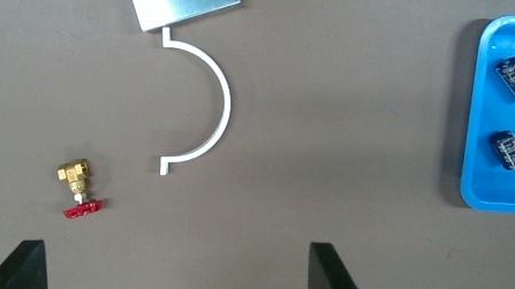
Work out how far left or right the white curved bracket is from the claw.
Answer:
0.033 metres left
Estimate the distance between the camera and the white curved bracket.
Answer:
0.580 metres
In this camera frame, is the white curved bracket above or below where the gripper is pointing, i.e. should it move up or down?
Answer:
up
